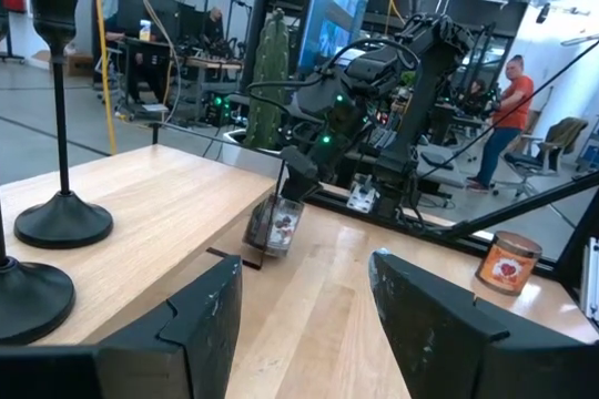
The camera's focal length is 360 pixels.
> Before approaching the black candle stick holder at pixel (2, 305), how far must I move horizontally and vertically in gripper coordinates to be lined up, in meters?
The gripper should go 0.149m to the left and 0.058m down.
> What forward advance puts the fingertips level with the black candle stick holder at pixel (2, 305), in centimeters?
5.8cm forward.
